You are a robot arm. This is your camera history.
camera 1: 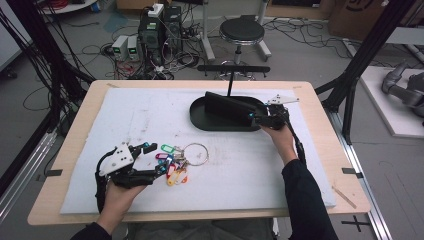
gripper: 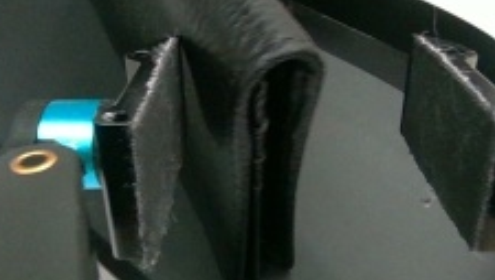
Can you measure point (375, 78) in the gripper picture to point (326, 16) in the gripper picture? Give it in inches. Measured in 3D, the distance from point (375, 78) in the gripper picture to point (326, 16) in the gripper picture is 1.6 inches.
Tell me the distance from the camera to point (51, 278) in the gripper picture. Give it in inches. The estimated depth of point (51, 278) in the gripper picture from the camera is 2.1 inches.
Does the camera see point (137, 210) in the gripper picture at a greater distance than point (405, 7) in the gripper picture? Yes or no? no
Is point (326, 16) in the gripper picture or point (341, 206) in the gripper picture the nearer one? Out of point (326, 16) in the gripper picture and point (341, 206) in the gripper picture, closest to the camera is point (341, 206) in the gripper picture.
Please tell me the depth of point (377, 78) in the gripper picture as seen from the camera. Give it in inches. Point (377, 78) in the gripper picture is at a depth of 8.1 inches.
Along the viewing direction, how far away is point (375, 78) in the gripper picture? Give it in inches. The picture puts point (375, 78) in the gripper picture at a depth of 8.1 inches.
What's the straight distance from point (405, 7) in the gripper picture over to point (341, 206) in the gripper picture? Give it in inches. The real-world distance between point (405, 7) in the gripper picture and point (341, 206) in the gripper picture is approximately 3.6 inches.
